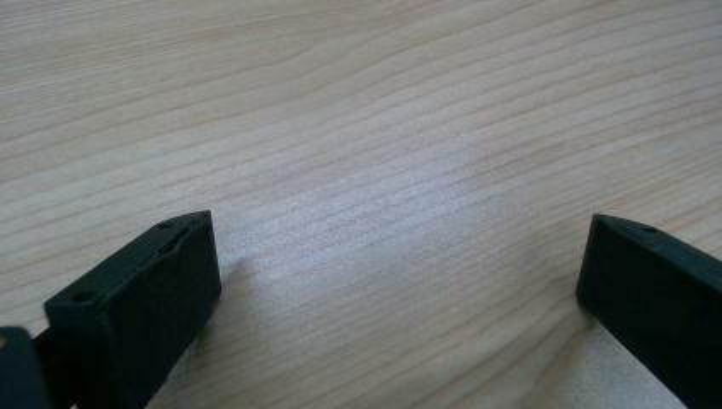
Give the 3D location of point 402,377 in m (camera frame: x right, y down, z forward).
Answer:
(0.010, 0.043, 0.092)

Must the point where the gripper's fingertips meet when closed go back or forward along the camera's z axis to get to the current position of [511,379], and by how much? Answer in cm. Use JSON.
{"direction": "back", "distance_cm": 2.1}

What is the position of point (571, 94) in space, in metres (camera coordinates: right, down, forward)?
(0.074, -0.039, 0.130)

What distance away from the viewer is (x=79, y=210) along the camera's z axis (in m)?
0.11

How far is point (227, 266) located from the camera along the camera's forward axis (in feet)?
0.34

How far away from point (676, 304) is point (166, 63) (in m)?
0.16

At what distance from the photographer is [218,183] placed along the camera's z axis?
0.377ft

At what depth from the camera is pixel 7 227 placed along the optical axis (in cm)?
10.8

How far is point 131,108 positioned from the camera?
0.416 ft

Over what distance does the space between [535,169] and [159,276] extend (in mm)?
108

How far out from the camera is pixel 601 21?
145 millimetres

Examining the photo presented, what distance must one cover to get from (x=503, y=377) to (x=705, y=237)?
76mm

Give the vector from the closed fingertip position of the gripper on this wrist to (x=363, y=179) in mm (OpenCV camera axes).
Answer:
(-9, -15, 2)

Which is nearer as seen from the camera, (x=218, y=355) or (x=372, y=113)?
(x=218, y=355)

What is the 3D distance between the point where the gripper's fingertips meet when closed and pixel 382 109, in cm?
4.2

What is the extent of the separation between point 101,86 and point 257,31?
0.06m

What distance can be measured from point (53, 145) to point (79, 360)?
0.321ft

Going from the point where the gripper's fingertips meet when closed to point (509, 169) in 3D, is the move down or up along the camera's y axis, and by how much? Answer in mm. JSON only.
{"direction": "up", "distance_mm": 19}

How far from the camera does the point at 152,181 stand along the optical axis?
0.12m

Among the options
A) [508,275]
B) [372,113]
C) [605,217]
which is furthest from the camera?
[372,113]

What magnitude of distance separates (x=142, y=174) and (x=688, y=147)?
6.99 inches

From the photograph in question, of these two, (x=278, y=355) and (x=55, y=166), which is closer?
(x=278, y=355)

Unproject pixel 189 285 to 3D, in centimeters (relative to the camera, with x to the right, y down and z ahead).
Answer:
(-3.5, 1.6, 7.5)

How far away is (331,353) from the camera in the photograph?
95 millimetres

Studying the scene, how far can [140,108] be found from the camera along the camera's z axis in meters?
0.13

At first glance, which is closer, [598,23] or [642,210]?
[642,210]

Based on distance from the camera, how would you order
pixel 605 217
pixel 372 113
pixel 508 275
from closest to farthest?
pixel 605 217 < pixel 508 275 < pixel 372 113
